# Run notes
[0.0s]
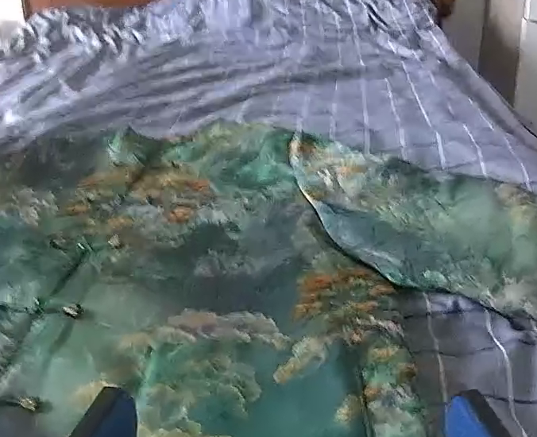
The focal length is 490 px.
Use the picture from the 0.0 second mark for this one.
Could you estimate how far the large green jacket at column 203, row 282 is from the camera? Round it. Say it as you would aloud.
thirty-eight centimetres
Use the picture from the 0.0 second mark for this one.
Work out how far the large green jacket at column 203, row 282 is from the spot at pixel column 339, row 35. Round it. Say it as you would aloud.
one hundred fifteen centimetres
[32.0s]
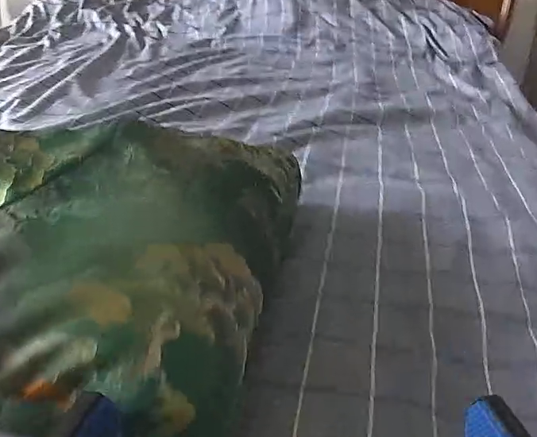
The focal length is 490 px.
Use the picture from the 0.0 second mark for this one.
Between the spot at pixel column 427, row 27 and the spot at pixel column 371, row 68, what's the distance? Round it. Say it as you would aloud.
forty-one centimetres
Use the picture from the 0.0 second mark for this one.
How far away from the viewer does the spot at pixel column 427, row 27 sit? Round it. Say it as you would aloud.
one hundred twenty-nine centimetres
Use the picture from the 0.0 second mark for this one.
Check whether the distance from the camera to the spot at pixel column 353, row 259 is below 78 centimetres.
yep
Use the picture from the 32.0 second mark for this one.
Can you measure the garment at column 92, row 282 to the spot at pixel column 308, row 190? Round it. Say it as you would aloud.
thirty-four centimetres
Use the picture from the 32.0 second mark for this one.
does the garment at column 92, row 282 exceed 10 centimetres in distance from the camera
yep
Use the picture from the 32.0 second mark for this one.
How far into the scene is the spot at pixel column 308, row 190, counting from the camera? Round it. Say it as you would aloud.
fifty-six centimetres
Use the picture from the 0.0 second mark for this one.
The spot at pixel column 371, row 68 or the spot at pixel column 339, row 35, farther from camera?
the spot at pixel column 339, row 35
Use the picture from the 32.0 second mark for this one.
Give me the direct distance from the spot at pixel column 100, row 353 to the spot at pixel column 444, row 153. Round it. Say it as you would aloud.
sixty-one centimetres
